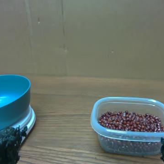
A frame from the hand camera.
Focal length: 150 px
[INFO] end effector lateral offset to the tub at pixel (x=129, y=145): Right: 6.3 centimetres
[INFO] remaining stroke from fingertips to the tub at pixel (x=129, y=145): 12.1 centimetres
